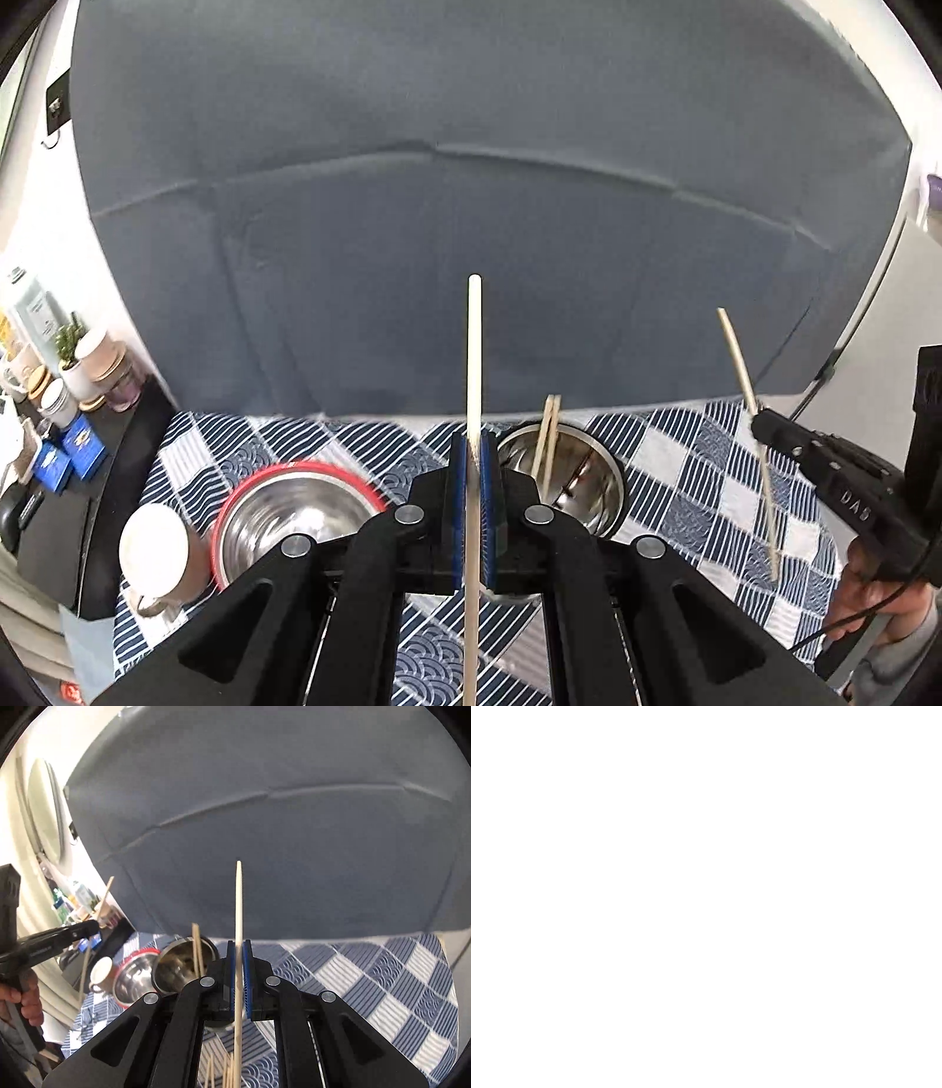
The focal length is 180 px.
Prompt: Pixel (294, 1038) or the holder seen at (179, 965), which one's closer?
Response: pixel (294, 1038)

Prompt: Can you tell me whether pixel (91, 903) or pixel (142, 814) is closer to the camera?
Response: pixel (142, 814)

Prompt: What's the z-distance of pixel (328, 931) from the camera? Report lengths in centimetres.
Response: 34.2 cm

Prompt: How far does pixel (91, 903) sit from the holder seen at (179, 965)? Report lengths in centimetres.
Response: 60.6 cm

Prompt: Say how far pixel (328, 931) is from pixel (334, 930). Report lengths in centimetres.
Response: 1.3 cm

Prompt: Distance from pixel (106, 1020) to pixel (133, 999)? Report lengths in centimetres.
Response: 13.6 cm

